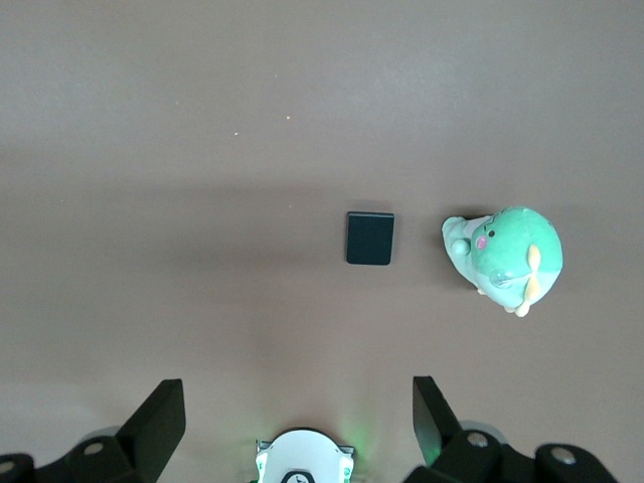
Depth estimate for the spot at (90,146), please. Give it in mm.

609 mm

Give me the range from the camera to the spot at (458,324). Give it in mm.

659 mm

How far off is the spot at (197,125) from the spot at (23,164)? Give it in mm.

299 mm

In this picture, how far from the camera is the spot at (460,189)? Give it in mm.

596 mm

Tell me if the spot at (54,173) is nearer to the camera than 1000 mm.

yes

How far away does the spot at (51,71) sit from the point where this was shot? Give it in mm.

581 mm

